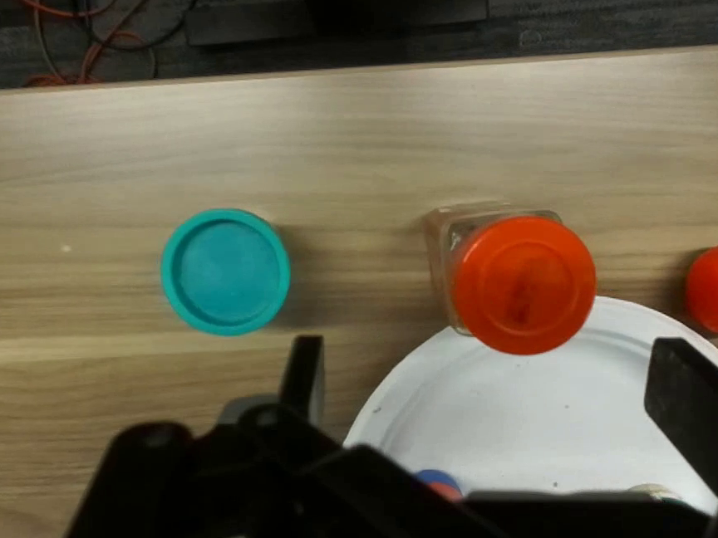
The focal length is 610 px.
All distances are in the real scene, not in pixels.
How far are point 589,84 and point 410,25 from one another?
1.07 meters

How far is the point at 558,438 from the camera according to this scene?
303mm

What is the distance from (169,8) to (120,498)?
140.5cm

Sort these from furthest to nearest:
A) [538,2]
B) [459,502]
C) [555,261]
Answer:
[538,2] > [555,261] > [459,502]

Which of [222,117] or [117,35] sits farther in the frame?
[117,35]

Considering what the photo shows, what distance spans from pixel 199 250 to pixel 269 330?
70 millimetres

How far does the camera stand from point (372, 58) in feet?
4.32

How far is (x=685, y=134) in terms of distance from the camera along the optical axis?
28.0cm

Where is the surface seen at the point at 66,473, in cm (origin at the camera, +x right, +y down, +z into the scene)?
(-15.0, 10.5, 31.5)

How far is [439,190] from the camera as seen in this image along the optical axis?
287 millimetres

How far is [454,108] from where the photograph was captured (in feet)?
0.92

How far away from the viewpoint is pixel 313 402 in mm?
128

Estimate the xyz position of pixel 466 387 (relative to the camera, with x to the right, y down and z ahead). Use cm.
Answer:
(5.3, 5.8, 29.8)

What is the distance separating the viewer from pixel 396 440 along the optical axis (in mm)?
297

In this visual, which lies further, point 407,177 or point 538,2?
point 538,2

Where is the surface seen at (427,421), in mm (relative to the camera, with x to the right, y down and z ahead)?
(34, 76, 301)

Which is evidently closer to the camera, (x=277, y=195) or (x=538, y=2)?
(x=277, y=195)

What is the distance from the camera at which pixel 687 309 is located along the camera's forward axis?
0.29 metres

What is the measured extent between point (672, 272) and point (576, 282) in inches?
5.37

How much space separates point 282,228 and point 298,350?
0.15 metres

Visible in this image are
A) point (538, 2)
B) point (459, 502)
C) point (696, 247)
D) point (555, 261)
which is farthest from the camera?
point (538, 2)

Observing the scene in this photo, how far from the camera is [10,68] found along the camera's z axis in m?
1.35

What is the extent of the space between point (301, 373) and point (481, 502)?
53mm
